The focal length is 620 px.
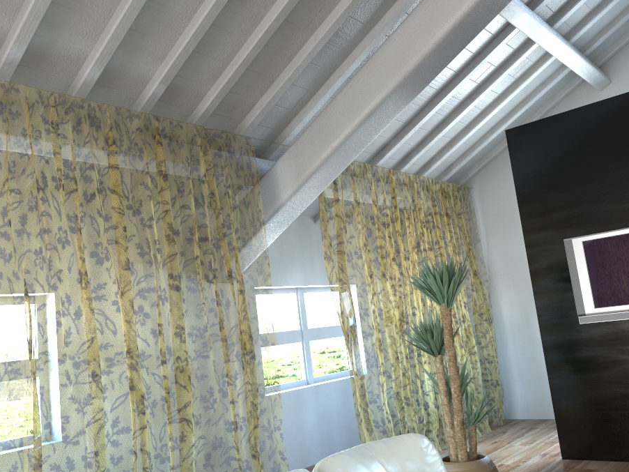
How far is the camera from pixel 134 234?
348 inches

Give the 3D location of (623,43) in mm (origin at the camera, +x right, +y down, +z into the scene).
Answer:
(2993, -1865, 6020)

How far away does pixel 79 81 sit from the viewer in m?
3.41

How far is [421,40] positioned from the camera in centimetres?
378

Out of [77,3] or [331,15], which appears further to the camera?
[331,15]

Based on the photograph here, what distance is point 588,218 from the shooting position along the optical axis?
4.64 meters

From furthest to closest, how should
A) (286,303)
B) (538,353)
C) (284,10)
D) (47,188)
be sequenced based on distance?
(47,188), (538,353), (286,303), (284,10)

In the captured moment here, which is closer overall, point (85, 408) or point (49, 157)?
point (85, 408)

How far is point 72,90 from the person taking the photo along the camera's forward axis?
3.45 m

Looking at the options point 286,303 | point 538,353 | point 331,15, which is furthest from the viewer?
point 538,353

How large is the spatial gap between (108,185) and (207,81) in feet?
17.0

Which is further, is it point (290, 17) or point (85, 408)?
point (85, 408)

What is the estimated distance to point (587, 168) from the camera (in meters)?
4.66

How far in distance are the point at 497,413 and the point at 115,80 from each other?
57.4 feet

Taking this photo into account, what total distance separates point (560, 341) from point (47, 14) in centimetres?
409

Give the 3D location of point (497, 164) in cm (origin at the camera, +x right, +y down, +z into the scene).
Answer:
(203, -79, 688)

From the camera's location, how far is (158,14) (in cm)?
334

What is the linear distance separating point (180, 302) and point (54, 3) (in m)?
10.1

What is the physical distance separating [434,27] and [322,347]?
3.45 meters

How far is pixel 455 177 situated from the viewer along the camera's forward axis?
22.9 feet

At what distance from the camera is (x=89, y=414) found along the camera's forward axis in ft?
25.3

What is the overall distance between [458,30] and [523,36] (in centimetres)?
180

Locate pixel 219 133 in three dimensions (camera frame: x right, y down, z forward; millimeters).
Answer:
(-1472, -1580, 9508)
